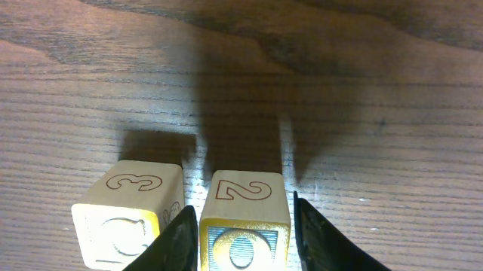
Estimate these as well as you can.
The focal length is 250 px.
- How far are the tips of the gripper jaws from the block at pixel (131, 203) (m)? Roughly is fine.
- 0.04 metres
